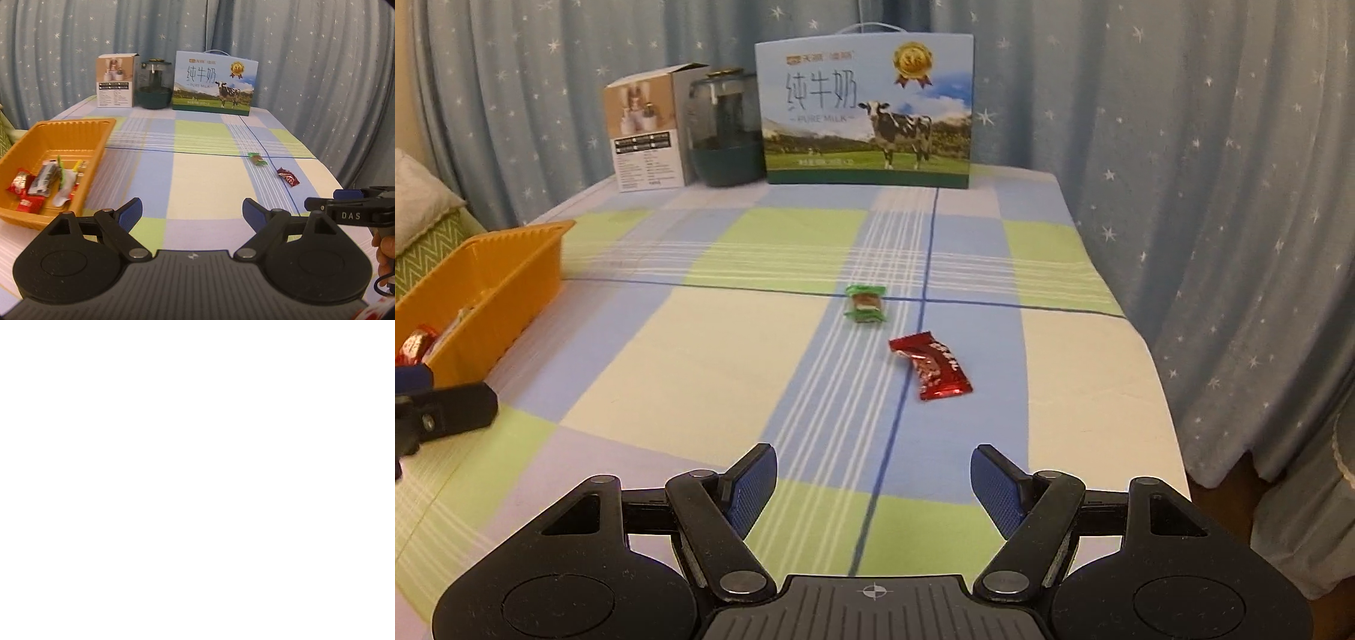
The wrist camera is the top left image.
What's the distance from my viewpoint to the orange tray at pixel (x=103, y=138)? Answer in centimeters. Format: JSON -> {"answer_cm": 28.5}
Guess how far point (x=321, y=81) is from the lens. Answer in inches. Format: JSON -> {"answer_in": 30.3}
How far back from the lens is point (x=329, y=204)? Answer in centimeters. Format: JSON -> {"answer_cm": 15.7}
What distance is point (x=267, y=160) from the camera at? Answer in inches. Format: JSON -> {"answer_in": 15.5}
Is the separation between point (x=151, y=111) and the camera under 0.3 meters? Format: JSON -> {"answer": false}
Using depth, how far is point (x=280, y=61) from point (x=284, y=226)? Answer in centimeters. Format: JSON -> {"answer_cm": 84.5}
